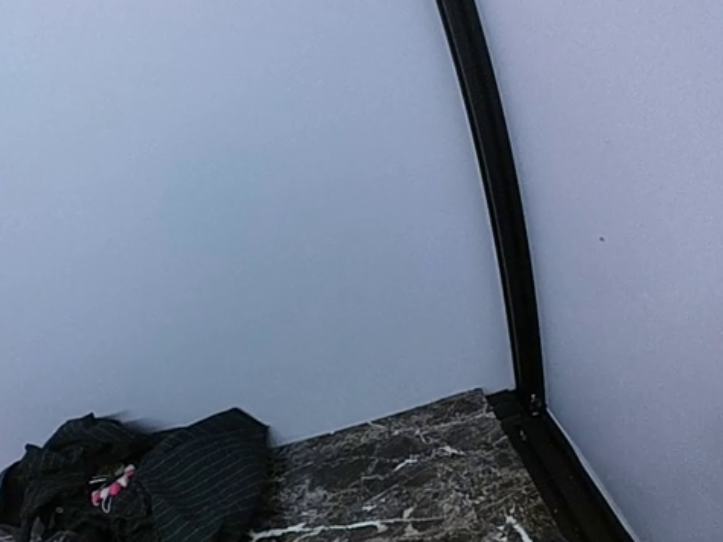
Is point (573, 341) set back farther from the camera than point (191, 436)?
no
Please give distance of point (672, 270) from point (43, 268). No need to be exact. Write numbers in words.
twenty-three inches
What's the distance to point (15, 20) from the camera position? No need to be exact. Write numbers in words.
sixteen inches
